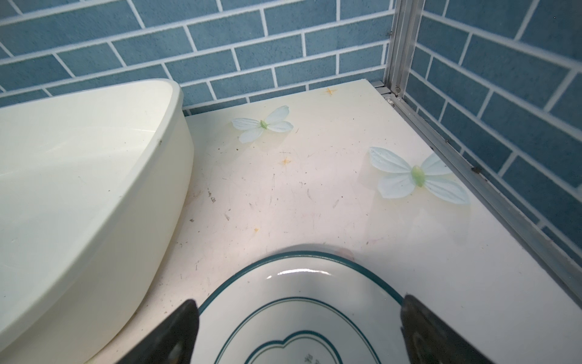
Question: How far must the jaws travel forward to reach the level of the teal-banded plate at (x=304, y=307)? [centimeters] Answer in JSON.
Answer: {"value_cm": 4.4}

